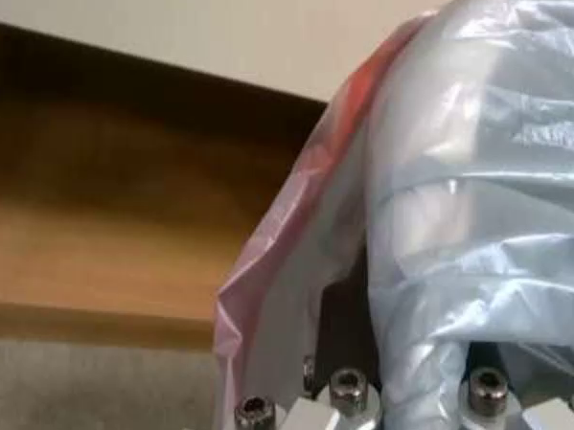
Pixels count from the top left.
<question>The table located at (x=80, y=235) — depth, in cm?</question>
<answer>45.8 cm</answer>
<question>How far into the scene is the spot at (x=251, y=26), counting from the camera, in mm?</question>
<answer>242 mm</answer>
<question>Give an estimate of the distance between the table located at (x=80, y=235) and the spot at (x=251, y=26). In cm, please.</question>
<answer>28.9 cm</answer>
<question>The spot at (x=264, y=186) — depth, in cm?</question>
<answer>53.9 cm</answer>
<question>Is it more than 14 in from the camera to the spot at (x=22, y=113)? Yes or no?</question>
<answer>yes</answer>
